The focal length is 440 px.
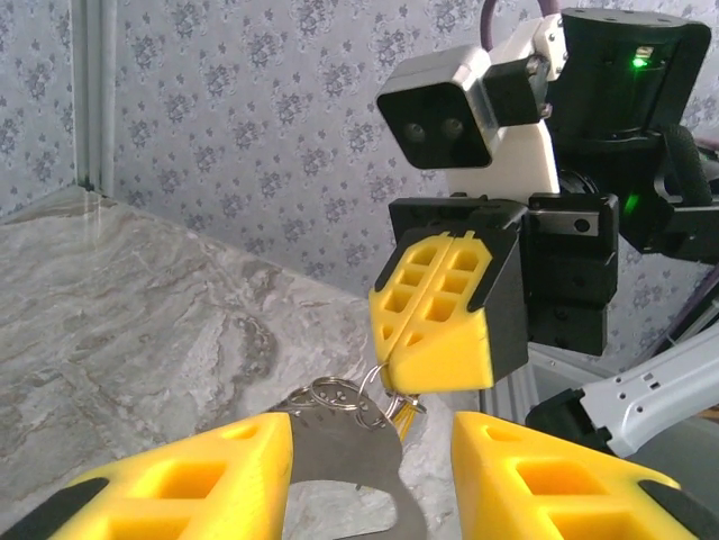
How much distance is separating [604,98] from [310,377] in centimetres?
45.1

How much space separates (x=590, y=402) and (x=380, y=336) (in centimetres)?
36.6

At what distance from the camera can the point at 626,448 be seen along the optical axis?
41.0cm

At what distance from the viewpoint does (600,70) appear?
0.674 ft

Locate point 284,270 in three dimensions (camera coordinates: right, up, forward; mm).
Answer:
(-131, 0, 720)

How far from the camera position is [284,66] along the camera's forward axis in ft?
2.077

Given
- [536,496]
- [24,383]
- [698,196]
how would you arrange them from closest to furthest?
[536,496], [698,196], [24,383]

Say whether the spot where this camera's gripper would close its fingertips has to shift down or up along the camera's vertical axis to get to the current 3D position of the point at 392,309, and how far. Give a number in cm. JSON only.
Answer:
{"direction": "up", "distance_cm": 1.9}

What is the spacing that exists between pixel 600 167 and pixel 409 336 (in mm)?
154

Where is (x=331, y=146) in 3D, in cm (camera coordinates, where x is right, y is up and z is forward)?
(-5.1, 19.1, 68.1)

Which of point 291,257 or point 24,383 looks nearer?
point 24,383

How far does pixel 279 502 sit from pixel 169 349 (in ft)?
1.610

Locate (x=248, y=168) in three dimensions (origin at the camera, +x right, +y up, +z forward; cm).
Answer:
(-19.1, 16.8, 72.4)

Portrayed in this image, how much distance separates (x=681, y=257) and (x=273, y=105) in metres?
0.577

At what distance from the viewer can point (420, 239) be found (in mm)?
191

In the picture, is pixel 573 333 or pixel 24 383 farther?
pixel 24 383

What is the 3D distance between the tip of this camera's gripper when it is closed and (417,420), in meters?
0.497

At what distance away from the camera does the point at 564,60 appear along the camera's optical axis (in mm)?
170

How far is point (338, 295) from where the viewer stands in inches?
28.09

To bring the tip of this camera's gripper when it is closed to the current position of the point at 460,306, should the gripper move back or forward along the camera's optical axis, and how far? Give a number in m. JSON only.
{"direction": "forward", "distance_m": 0.064}

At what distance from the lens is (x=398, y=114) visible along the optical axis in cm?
17.8

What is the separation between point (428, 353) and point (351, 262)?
0.629m

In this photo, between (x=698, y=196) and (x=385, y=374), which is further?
(x=698, y=196)

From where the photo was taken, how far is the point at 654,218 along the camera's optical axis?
23.8 cm

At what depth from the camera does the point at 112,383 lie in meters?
0.464

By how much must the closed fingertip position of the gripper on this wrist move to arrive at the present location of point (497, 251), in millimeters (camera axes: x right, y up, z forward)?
(49, 42, 73)

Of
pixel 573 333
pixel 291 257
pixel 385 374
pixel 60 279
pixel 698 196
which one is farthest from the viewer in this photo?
pixel 291 257
